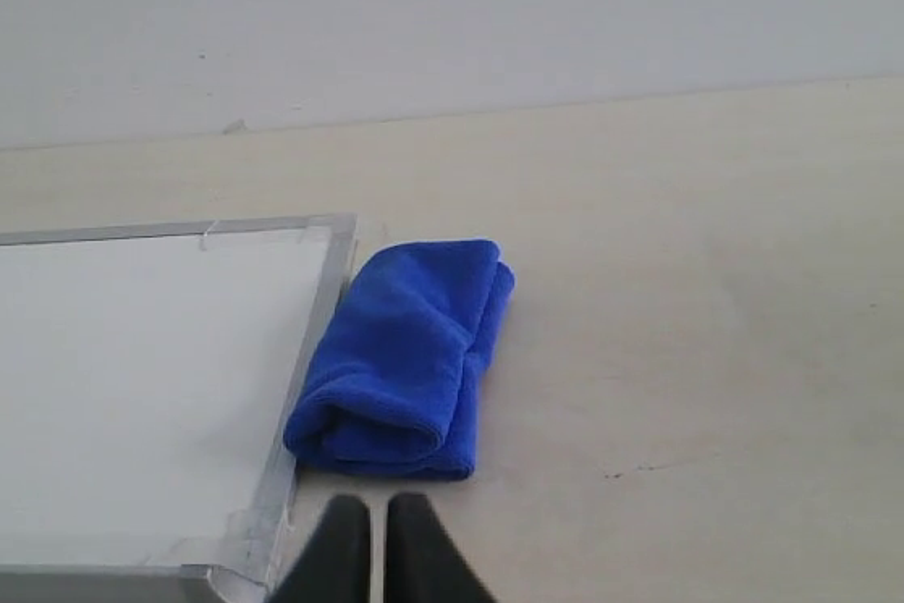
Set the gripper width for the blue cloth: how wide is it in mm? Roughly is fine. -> 81
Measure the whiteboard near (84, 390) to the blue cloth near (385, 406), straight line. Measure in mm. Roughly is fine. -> 185
